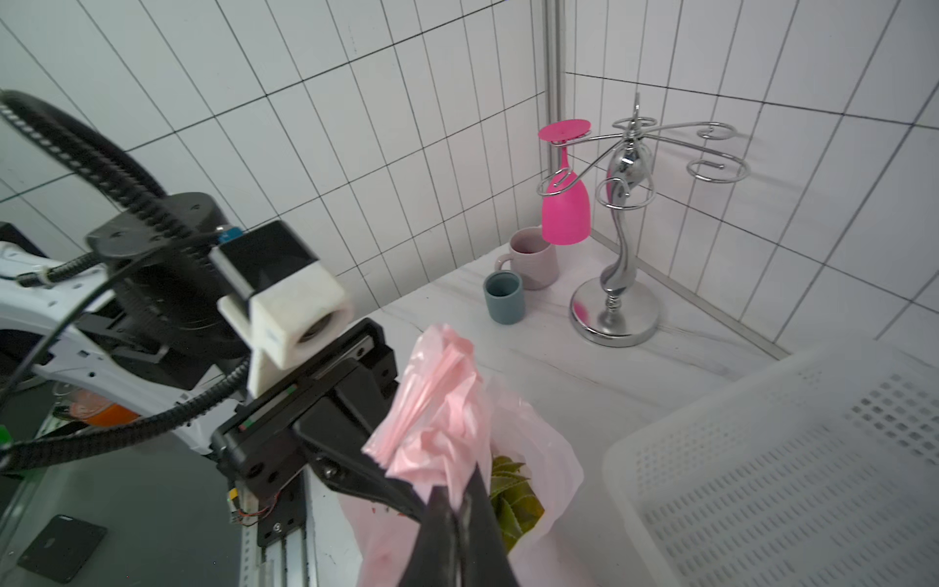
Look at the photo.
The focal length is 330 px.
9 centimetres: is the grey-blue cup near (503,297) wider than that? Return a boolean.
false
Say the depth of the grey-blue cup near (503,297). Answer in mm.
596 millimetres
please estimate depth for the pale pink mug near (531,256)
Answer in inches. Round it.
25 inches
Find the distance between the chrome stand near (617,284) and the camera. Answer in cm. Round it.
54 centimetres
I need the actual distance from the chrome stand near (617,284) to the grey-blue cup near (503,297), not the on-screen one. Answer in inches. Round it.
7 inches
